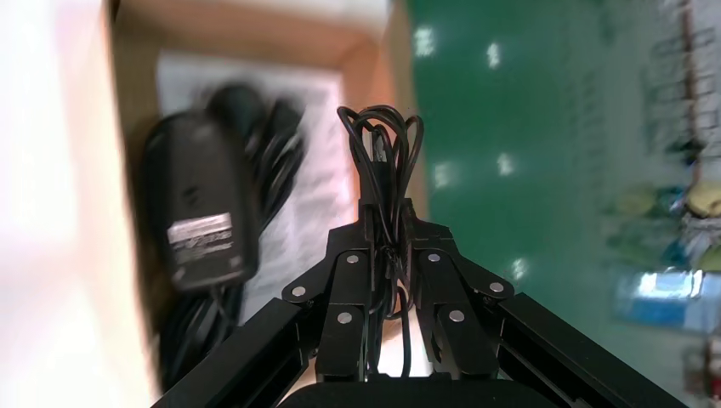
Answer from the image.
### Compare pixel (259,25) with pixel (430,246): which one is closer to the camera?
Pixel (430,246).

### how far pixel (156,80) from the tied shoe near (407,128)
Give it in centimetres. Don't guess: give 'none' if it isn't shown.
none

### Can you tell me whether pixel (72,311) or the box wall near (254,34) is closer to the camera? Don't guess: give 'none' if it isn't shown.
Pixel (72,311).

